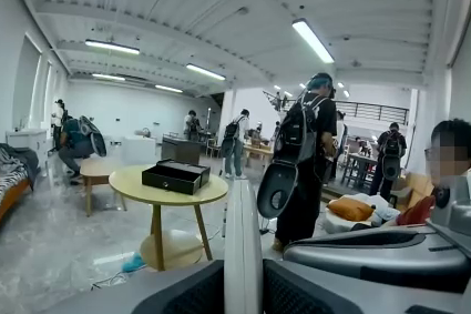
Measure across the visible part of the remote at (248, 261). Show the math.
Physical span ≈ 2.1 cm
Opposite edges: (224, 261), (262, 261)
Span in pixels = 262 - 224 = 38 px
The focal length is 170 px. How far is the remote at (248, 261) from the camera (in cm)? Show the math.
Distance from the camera = focal length × physical span / span in pixels = 170 × 2.1 / 38 = 9.4 cm
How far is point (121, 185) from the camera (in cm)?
62.7
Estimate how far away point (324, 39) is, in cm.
234.6
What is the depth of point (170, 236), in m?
1.106
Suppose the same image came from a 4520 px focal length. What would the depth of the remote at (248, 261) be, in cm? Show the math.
Distance from the camera = focal length × physical span / span in pixels = 4520 × 2.1 / 38 = 249.8 cm
